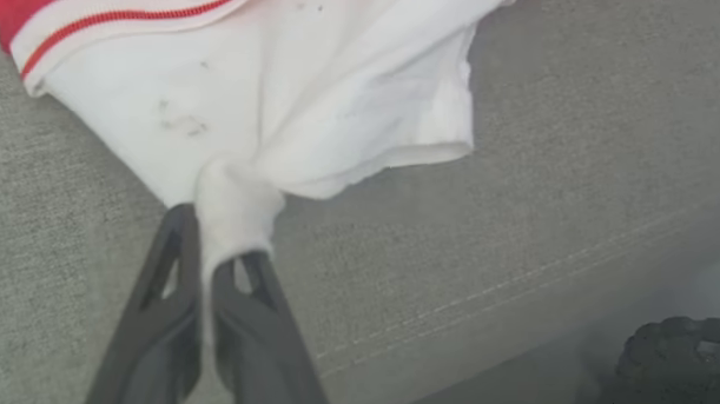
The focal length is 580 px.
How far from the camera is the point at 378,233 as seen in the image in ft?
0.645

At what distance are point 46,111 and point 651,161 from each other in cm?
22.0

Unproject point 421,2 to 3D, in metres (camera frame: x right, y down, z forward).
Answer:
(0.016, -0.054, 0.160)

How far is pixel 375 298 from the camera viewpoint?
196mm

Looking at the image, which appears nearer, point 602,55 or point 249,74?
point 249,74

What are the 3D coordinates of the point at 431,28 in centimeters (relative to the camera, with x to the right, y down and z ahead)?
(1.9, -4.7, 16.1)

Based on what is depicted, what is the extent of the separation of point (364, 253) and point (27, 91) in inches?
4.65

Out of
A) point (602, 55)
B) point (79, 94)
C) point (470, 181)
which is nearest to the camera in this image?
point (79, 94)

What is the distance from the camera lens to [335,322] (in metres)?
0.189

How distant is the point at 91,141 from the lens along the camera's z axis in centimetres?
16.4

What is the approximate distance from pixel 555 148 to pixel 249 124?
124 millimetres

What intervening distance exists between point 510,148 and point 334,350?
0.315 ft

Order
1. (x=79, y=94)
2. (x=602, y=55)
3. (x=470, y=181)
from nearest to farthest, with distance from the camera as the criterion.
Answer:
1. (x=79, y=94)
2. (x=470, y=181)
3. (x=602, y=55)

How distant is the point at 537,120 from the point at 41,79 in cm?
17.2

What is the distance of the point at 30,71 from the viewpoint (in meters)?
0.142

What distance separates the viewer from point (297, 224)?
185 millimetres

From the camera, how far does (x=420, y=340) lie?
0.206m

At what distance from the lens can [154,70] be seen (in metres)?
0.148

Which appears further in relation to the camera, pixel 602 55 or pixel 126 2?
pixel 602 55

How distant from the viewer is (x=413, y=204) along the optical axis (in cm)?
20.2

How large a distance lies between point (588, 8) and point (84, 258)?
0.694 feet

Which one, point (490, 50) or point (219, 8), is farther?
point (490, 50)

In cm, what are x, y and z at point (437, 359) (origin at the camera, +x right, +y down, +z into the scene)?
(2.6, 5.5, 21.6)
